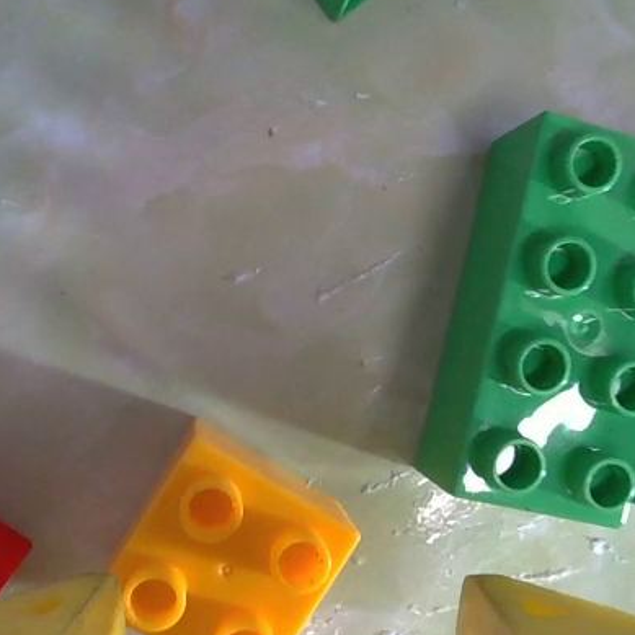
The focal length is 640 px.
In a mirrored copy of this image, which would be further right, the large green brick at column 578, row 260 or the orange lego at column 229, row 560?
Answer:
the orange lego
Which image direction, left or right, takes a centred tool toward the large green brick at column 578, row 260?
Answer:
right
